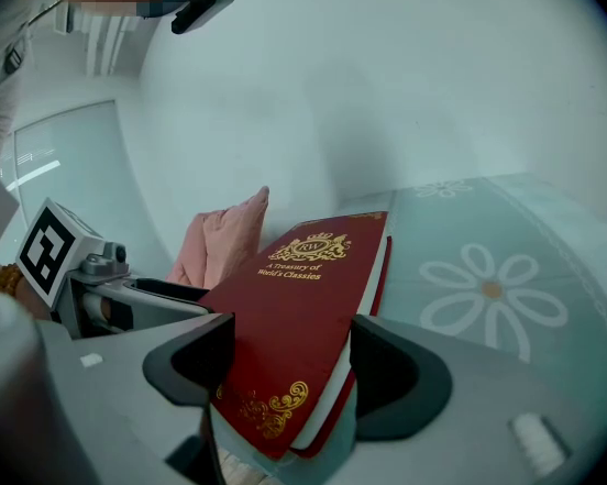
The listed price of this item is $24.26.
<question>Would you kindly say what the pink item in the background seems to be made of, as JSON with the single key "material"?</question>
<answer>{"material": "fabric"}</answer>
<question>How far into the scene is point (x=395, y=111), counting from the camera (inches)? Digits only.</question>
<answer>14.4</answer>
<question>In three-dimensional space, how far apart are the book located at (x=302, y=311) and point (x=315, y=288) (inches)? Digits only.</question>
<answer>0.8</answer>
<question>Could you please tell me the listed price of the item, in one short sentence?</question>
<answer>The listed price is $24.26.</answer>
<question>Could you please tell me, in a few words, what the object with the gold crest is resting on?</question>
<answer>On a pale blue flowered surface</answer>
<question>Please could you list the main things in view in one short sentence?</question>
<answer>I can see a dark red book, a pink cushion, a pale blue flowered covering, a black-and-white square marker and gripper jaws.</answer>
